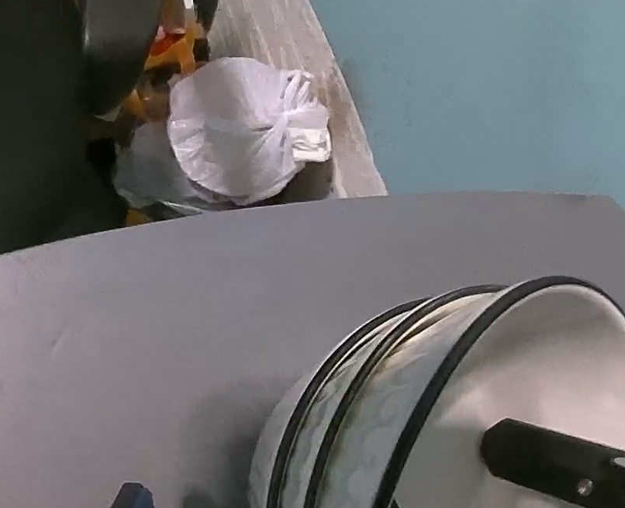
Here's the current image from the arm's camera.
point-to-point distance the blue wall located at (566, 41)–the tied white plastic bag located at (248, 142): 14.8 inches
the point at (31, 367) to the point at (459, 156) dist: 16.1 inches
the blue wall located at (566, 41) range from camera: 12.0 inches
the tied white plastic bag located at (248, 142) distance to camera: 22.3 inches
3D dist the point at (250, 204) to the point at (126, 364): 19.3 inches
